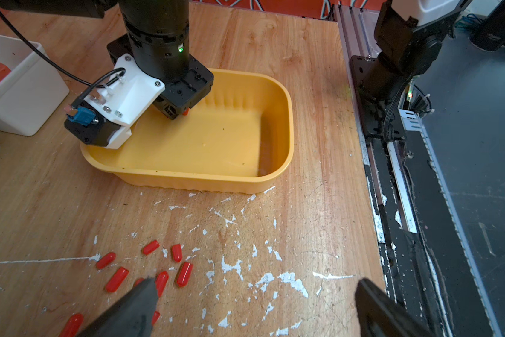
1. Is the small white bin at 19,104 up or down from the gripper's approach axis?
Shift up.
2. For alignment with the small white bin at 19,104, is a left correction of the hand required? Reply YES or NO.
YES.
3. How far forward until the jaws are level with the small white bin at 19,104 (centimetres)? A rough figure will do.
21 cm along the approach axis.
